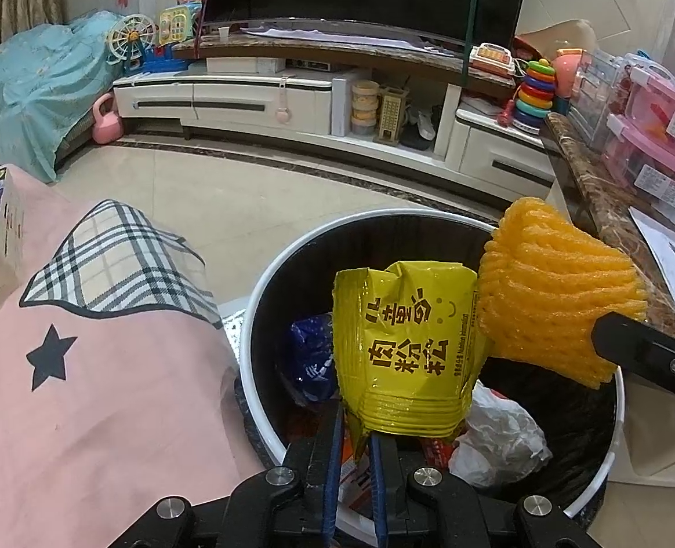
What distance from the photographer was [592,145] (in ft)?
1.732

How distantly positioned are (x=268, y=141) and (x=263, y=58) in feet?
1.095

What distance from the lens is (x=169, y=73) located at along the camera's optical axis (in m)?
1.248

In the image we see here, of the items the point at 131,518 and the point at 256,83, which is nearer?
the point at 131,518

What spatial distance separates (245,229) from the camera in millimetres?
1010

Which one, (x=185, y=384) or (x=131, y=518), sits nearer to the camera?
(x=131, y=518)

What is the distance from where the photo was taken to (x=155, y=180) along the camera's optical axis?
121.0 centimetres

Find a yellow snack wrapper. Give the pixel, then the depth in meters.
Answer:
(408,343), 0.093 meters

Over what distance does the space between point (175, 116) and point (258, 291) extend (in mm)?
1508

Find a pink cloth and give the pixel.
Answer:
[22, 401]

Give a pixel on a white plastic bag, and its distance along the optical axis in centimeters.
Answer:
[498,439], 17.9 centimeters

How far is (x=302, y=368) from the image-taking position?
6.96 inches

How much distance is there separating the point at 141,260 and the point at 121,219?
7.3cm

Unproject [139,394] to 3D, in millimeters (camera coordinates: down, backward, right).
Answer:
(59, -157, -104)

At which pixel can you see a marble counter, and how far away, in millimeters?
[631,227], 352 millimeters

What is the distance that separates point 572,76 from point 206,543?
1.141 m

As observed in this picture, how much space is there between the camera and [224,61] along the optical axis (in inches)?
44.81

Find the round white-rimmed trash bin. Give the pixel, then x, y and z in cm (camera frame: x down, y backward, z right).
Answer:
[260, 309], at (1.6, -16.4, -3.6)

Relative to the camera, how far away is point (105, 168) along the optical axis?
130.5 cm

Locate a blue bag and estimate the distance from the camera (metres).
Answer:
[312, 364], 0.177 metres

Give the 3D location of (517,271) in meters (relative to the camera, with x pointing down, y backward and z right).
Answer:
(-0.002, -0.116, 0.064)

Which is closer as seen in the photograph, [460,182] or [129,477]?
[129,477]

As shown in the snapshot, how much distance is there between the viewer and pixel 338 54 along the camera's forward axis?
39.78 inches
